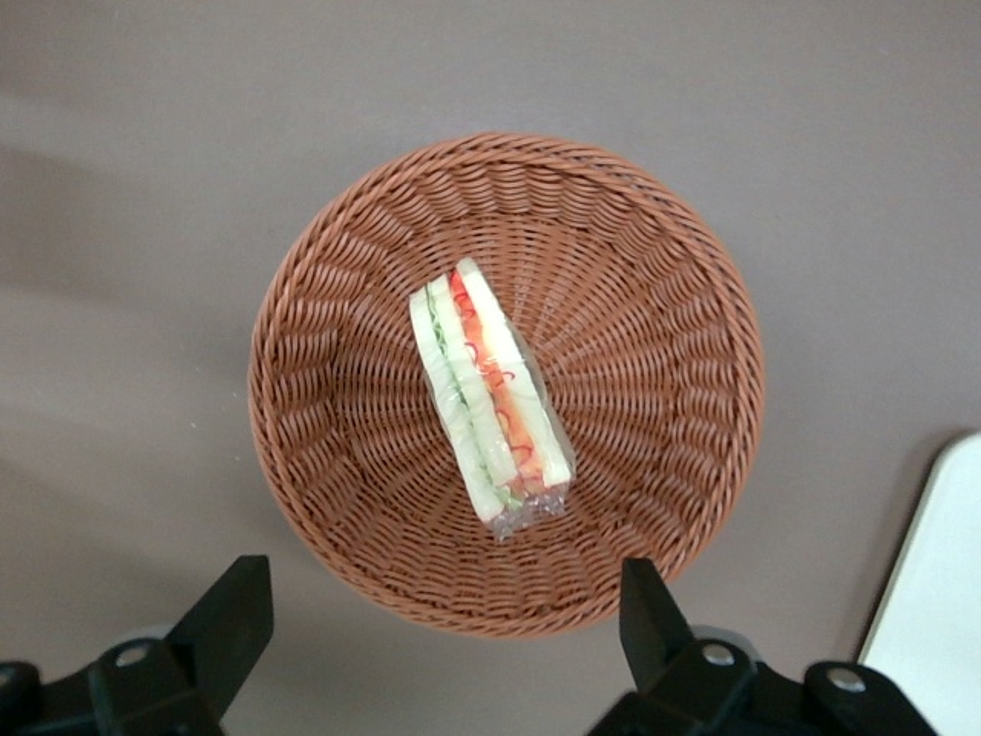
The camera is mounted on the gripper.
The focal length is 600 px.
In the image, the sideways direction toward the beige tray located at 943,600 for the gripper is right.
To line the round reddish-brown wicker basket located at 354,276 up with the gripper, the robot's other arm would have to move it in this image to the right.
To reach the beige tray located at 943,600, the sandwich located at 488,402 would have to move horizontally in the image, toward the right.
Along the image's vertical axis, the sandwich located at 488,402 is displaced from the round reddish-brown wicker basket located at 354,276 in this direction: down.
